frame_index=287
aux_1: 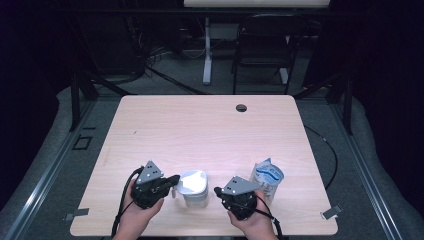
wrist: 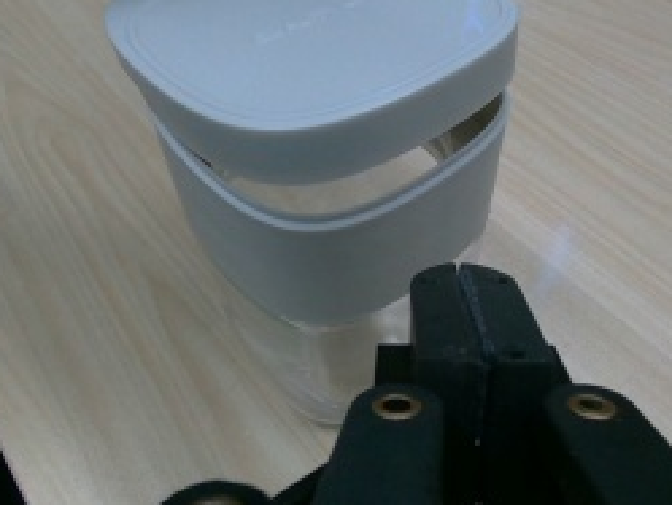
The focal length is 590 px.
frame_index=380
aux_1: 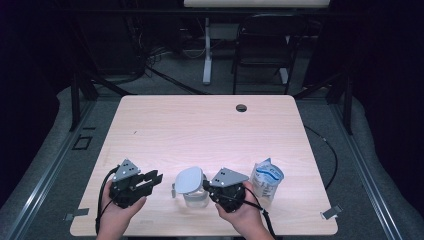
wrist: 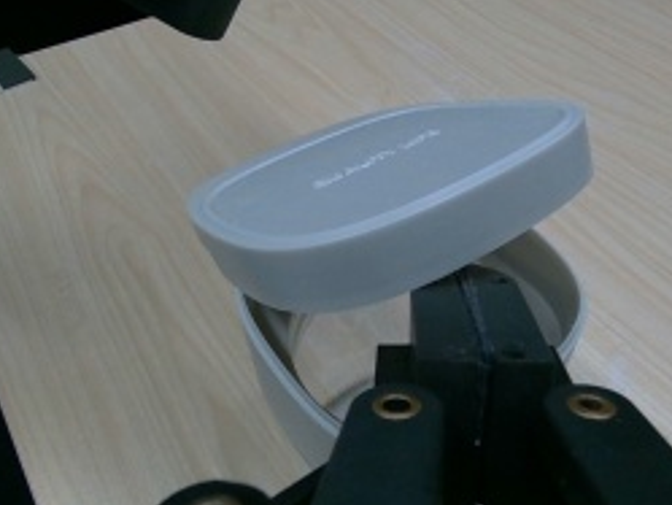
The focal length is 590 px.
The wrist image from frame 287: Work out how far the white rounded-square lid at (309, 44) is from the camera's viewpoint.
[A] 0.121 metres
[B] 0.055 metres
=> [A] 0.121 metres
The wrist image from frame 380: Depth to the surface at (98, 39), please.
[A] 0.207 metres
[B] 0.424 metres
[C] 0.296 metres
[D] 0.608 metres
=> [B] 0.424 metres
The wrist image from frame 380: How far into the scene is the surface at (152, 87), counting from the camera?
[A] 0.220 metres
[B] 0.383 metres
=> [B] 0.383 metres
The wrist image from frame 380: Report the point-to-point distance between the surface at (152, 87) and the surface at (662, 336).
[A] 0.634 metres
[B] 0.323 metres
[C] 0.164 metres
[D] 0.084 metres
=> [B] 0.323 metres
